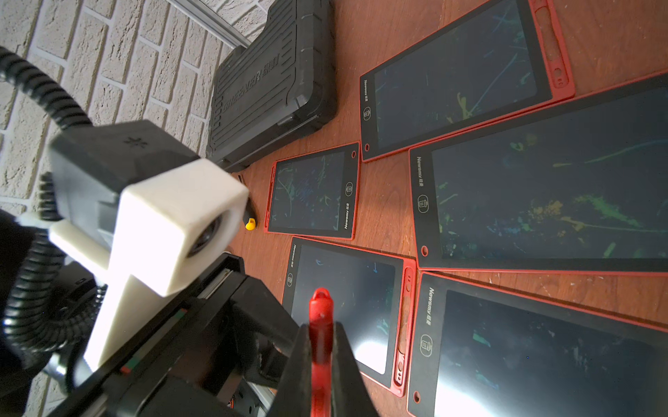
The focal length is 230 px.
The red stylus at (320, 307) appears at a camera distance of 8.7cm.
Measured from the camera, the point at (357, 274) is 32.4cm away.
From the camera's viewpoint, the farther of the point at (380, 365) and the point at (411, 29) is the point at (411, 29).
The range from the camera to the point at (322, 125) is 42.0cm.
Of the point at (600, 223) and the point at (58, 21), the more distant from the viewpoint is the point at (58, 21).
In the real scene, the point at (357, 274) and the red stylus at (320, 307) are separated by 24.7cm, point to point.
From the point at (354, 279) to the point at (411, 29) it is 34.3cm.
